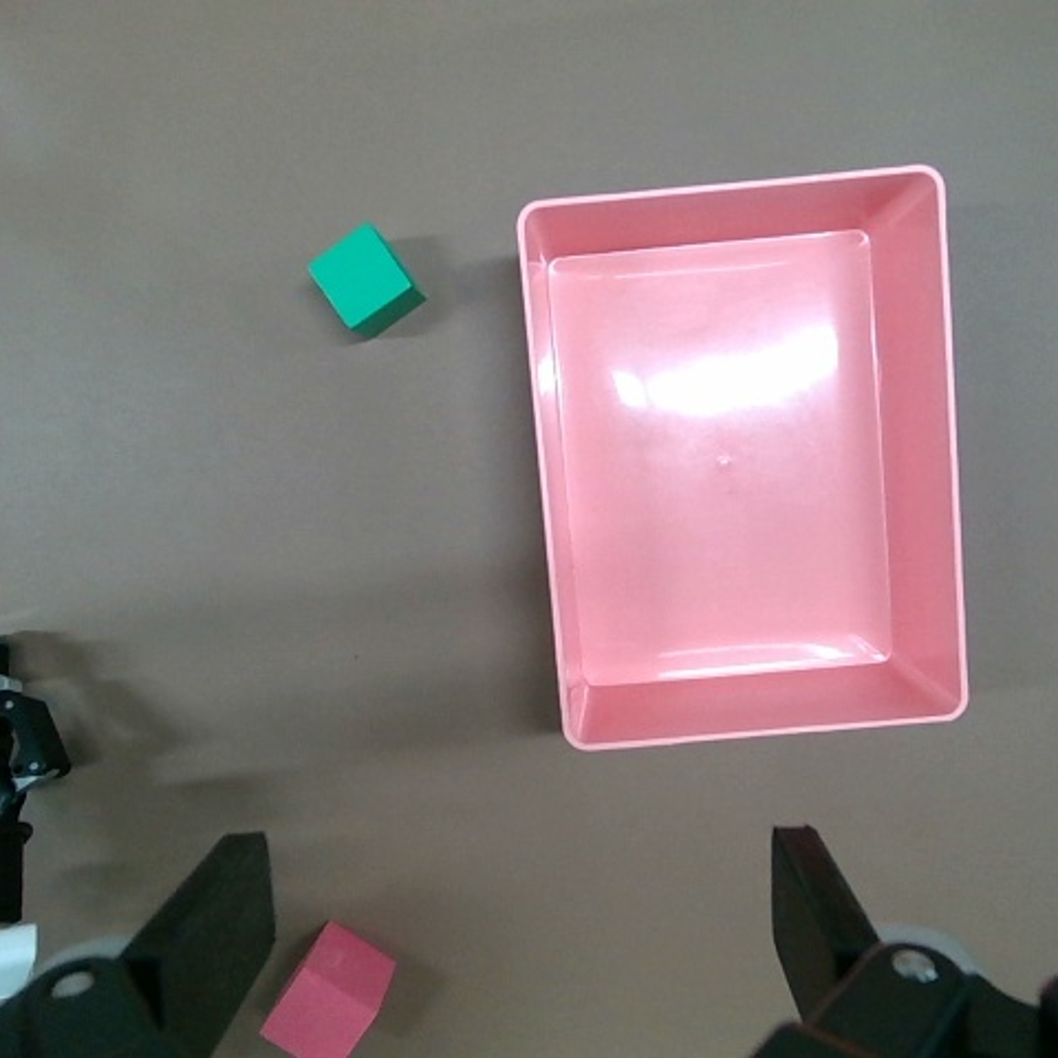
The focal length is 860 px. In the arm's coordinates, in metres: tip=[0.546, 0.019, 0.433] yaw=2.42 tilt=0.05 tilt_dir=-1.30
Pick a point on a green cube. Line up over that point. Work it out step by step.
Green cube: at (360, 274)
Spot straight below the gripper: (585, 564)
Gap right in the picture ≈ -0.138 m
Gap up in the picture ≈ 0.190 m
Picture right, in the arm's axes = (cos(yaw), sin(yaw)) = (cos(2.42), sin(2.42)) = (-0.751, 0.661)
Picture up, in the arm's axes = (-sin(yaw), cos(yaw)) = (-0.661, -0.751)
Move = gap right × picture right + gap up × picture up = -0.138 × (-0.751, 0.661) + 0.190 × (-0.661, -0.751) = (-0.022, -0.234) m
Target = tip + move = (0.546, 0.019) + (-0.022, -0.234) = (0.524, -0.215) m
Distance to move = √((-0.022)² + (-0.234)²) = 0.235 m
Lined up before moving (within 0.02 m)? 0.235 ≥ 0.02, so no
